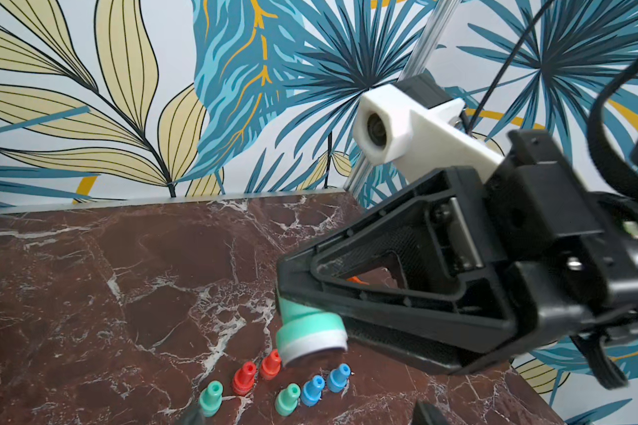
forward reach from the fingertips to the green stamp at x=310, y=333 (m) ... 0.028
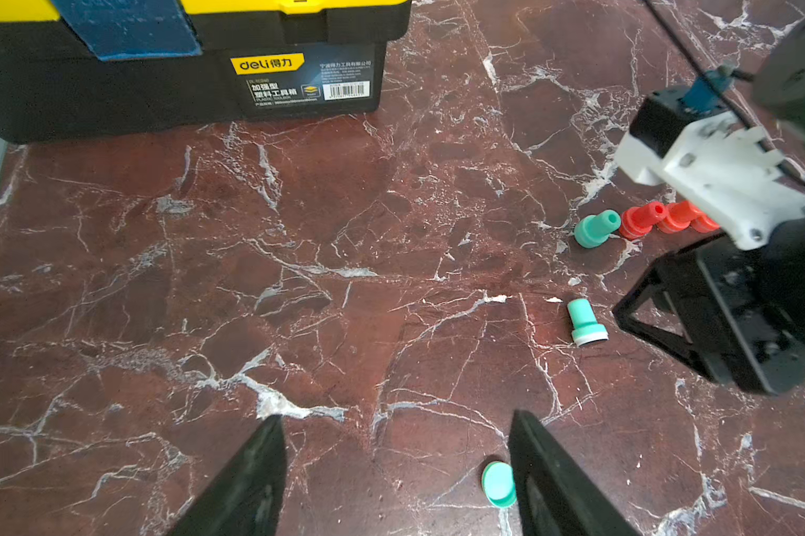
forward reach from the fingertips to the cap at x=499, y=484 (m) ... 0.091
